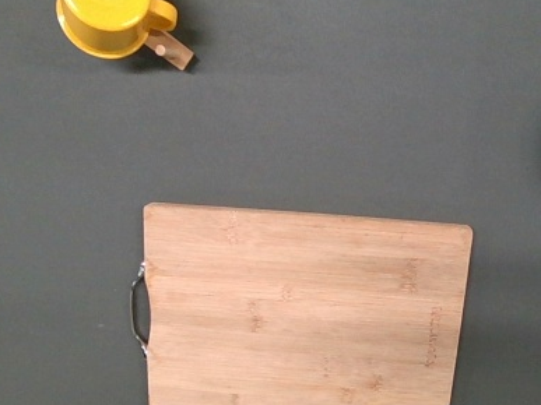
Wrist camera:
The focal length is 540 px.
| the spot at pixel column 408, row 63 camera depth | 20.1 inches. |
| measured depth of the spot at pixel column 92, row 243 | 23.2 inches. |
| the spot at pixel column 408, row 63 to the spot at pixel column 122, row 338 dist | 16.4 inches. |
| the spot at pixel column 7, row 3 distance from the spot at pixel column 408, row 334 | 20.2 inches. |
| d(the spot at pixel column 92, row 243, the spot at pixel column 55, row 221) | 1.8 inches. |
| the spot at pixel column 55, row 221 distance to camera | 23.3 inches. |
